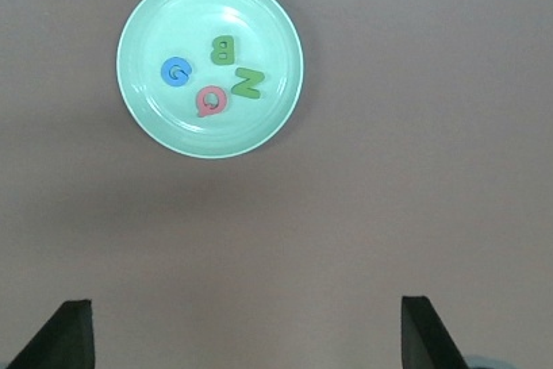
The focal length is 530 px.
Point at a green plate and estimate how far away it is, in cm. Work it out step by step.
Position in the image: (211, 50)
Edges: (118, 65), (303, 65)
Apparent size = 303 - 118 = 185 px
Real size: about 19.8 cm
Distance from the camera = focal length * real size / apparent size = 530 * 19.8 / 185 = 56.7 cm
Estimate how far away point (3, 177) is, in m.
0.603
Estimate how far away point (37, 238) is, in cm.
61.6
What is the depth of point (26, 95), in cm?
58.5
